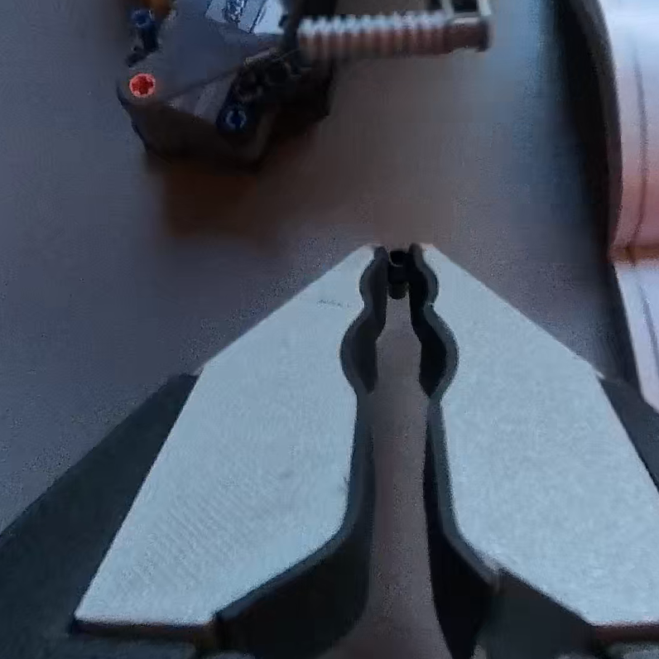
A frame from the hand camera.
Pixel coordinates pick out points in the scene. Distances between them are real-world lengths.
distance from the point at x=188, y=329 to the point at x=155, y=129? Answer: About 5.2 cm apart.
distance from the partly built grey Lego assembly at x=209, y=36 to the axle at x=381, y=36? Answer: About 7.0 cm apart.
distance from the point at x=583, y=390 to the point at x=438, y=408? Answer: About 2.1 cm apart.
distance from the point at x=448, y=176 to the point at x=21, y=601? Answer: About 14.2 cm apart.
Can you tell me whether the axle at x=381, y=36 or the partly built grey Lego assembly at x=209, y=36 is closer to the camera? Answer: The axle, it seems.
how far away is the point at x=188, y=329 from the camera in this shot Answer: Close to 17.7 cm.
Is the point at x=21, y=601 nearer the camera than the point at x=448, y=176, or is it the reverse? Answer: The point at x=21, y=601, I think.
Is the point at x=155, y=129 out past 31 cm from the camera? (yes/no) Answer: No.
